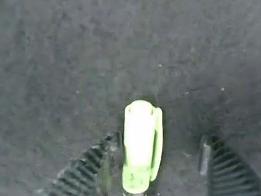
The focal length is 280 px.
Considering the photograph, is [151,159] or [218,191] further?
[151,159]

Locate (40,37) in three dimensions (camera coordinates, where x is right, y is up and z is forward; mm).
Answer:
(-35, 24, 114)

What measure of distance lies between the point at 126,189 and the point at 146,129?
0.113 feet

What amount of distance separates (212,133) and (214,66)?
3.0 centimetres

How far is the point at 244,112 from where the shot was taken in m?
0.112

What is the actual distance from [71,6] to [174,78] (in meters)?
0.047

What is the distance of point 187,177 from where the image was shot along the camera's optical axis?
13.2cm

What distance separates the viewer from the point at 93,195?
0.093 metres

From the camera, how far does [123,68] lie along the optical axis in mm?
111

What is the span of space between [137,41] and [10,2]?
5.0 centimetres

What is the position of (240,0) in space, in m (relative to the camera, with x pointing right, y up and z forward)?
(0.037, 0.033, 0.094)

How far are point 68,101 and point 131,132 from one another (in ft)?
0.098

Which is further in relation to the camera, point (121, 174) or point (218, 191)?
point (121, 174)

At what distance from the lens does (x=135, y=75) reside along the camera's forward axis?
112mm

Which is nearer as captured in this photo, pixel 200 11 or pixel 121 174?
pixel 200 11

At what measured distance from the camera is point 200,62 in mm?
105

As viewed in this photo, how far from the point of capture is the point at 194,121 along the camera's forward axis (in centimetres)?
11.7

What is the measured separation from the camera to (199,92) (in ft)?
0.361

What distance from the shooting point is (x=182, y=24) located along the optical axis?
10.0 centimetres

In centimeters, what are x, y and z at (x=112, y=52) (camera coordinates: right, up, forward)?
(-0.7, 1.7, 10.9)

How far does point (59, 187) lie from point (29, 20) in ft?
0.208
